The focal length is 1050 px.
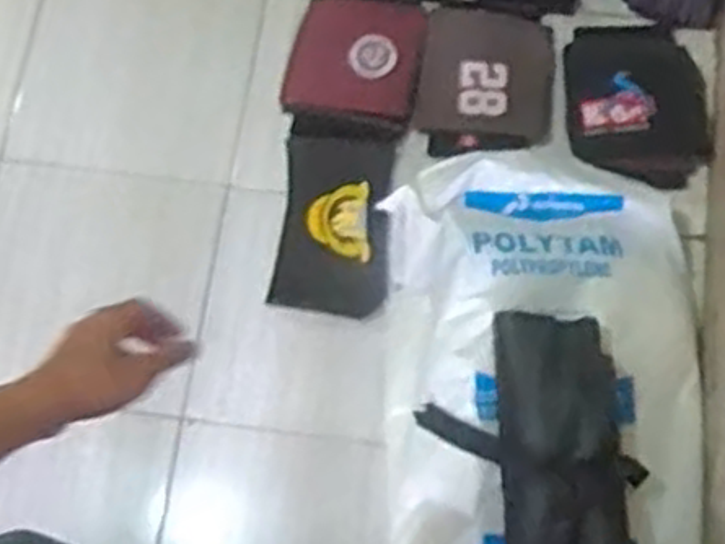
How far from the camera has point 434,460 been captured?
1.555 meters

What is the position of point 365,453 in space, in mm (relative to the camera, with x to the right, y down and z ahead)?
(5, 285, 1639)

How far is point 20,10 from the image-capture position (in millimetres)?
2089

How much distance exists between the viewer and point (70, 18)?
6.588 ft

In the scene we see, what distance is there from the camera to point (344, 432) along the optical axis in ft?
5.429

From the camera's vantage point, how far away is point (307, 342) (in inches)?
67.70

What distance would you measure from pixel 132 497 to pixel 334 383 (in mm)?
366

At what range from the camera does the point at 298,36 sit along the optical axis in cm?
187.4

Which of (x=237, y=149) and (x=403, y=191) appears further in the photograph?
(x=237, y=149)

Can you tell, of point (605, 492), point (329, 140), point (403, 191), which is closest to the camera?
point (605, 492)

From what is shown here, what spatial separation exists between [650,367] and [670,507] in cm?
20.4

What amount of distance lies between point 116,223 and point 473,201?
62.8cm

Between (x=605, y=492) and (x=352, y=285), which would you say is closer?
(x=605, y=492)

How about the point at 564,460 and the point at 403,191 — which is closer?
the point at 564,460

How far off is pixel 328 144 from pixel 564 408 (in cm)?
64.6

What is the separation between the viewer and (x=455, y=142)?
1762mm

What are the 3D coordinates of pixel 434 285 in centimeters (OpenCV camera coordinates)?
(11.5, 2.2, 168.4)

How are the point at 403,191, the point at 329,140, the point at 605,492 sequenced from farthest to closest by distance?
the point at 329,140 → the point at 403,191 → the point at 605,492

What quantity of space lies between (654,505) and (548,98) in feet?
2.274

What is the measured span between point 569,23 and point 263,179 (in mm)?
595

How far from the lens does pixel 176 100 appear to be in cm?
191.6

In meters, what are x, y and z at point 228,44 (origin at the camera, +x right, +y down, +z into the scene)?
(-0.240, -0.408, 1.917)

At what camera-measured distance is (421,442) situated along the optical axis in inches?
61.94
